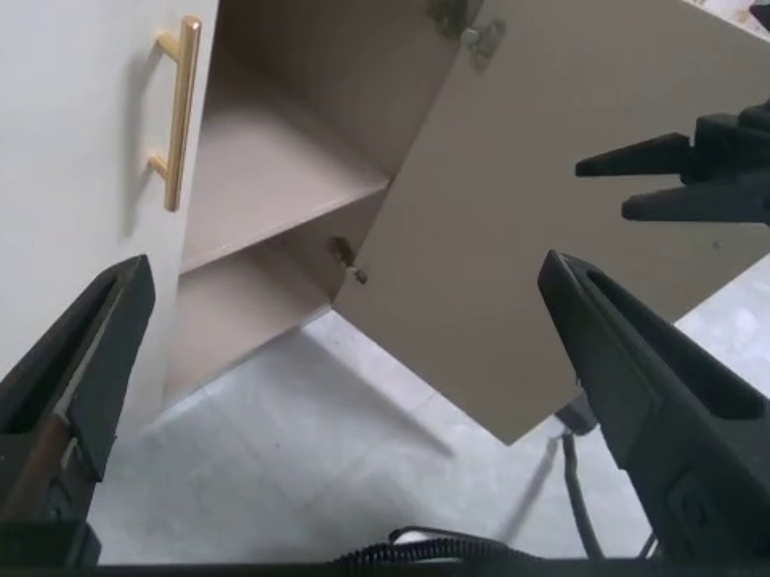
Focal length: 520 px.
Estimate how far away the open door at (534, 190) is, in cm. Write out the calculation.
Physical span ≈ 39.6 cm
Edges: (419, 132), (723, 285)
Apparent span = √((723 - 419)² + (285 - 132)²) = 340 px
Depth = focal length · physical span / apparent span = 520 · 39.6 / 340 = 60.6 cm
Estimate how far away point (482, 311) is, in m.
0.770
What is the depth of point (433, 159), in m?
0.720
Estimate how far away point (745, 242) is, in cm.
52.0
